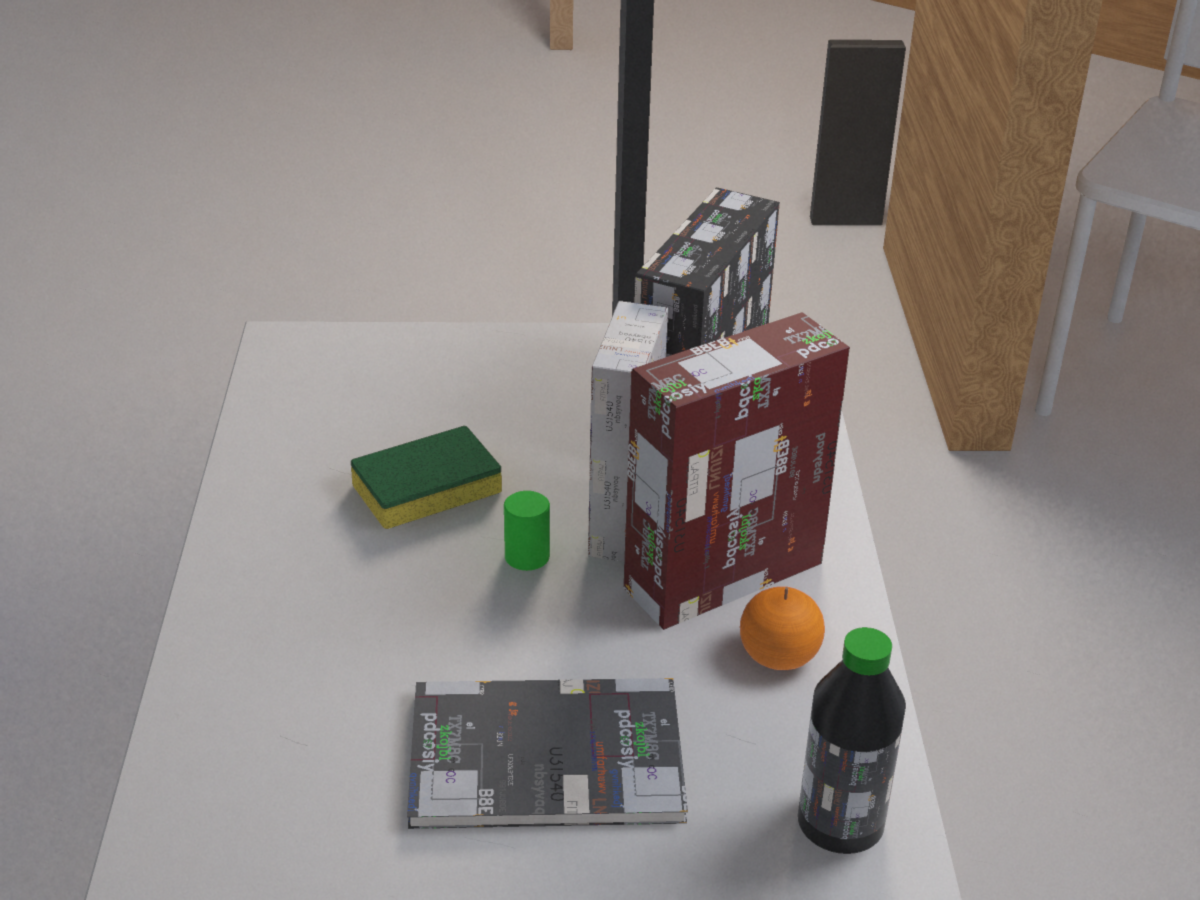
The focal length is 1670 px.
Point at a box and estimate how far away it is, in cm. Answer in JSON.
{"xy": [611, 418], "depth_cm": 127.6}
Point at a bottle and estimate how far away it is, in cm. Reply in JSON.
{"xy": [852, 747], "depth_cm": 105.8}
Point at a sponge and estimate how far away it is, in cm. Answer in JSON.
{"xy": [426, 476], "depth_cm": 139.8}
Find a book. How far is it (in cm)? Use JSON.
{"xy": [546, 754], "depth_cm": 116.8}
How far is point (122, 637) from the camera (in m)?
2.46
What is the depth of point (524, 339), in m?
1.62
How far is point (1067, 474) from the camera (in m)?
2.83
